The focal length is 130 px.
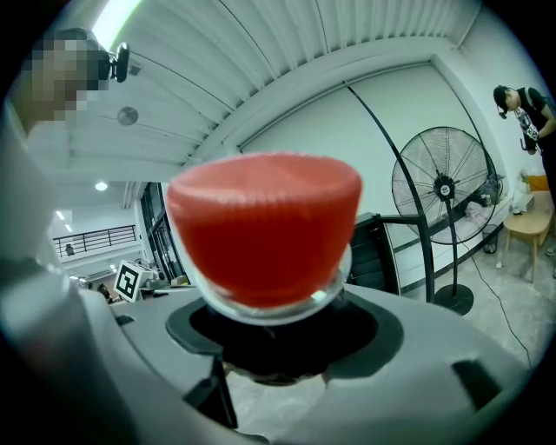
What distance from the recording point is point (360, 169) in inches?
50.24

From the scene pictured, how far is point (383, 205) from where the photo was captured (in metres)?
1.217

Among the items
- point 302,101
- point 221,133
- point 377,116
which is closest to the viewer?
point 377,116

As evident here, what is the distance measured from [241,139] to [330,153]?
51.01 inches

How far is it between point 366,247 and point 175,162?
307.4 cm

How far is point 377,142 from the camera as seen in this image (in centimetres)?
114.6

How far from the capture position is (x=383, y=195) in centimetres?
120.5

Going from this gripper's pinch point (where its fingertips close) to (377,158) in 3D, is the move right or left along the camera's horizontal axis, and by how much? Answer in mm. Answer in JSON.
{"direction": "right", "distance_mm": 1100}

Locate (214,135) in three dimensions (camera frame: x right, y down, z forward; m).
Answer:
(-0.990, -1.293, 1.687)

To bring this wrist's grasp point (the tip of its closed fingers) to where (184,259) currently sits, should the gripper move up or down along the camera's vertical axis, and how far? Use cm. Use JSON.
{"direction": "down", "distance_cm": 86.7}

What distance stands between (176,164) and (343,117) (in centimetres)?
275.8

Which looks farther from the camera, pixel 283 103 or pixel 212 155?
pixel 212 155

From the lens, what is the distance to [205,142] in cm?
177.3

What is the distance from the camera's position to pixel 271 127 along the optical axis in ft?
5.343

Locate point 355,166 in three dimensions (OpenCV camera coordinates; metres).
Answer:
(0.861, -0.597, 1.291)

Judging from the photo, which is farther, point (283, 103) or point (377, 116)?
point (283, 103)

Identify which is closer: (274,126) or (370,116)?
(370,116)

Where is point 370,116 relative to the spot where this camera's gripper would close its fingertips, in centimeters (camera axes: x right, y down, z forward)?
(108.6, -127.5, 100.9)

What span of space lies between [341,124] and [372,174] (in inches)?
27.17

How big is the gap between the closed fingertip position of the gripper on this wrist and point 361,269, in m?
1.399

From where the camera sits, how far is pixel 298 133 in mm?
1496

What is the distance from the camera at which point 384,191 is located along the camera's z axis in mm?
1197

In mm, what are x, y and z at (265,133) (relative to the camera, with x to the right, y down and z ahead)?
(-193, -1235, 1677)

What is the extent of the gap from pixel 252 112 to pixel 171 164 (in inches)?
66.70

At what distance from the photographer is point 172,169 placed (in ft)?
6.225

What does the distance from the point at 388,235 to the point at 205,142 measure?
8.418ft

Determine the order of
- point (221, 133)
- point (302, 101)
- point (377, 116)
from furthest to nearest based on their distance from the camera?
point (221, 133) → point (302, 101) → point (377, 116)
